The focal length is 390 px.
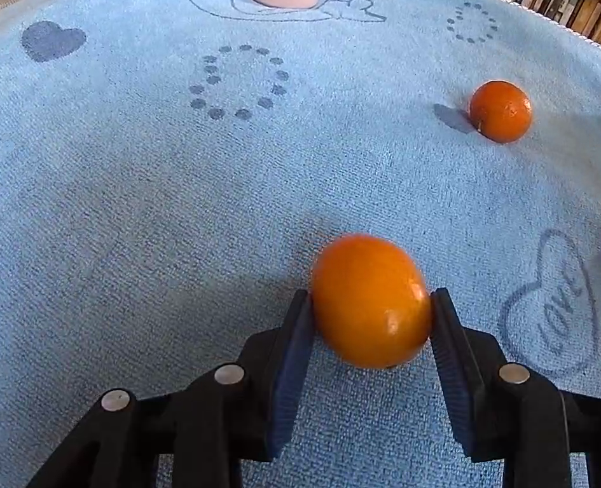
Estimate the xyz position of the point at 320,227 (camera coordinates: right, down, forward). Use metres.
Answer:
(0.007, -0.006, 0.149)

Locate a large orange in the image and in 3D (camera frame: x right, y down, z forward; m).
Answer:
(371, 300), at (0.019, 0.016, 0.105)

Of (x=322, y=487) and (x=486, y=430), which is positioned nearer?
(x=486, y=430)

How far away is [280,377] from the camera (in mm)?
81

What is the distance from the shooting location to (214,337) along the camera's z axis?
0.119 meters

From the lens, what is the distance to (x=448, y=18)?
0.293m

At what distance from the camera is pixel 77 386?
0.320 feet

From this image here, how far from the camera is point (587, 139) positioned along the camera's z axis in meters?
0.234

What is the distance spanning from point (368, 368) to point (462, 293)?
0.056 meters

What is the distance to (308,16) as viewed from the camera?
25.9cm

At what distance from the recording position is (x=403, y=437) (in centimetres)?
11.0

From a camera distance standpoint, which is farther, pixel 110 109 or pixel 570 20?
pixel 570 20

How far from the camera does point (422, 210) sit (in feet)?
0.534

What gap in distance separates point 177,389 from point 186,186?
7.4 centimetres

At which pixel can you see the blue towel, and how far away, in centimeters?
(121, 188), 13.4 centimeters

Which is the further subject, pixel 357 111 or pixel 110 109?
pixel 357 111

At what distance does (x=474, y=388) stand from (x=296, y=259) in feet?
0.267

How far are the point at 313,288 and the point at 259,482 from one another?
2.40 inches

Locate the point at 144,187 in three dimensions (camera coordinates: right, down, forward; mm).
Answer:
(-59, -19, 138)
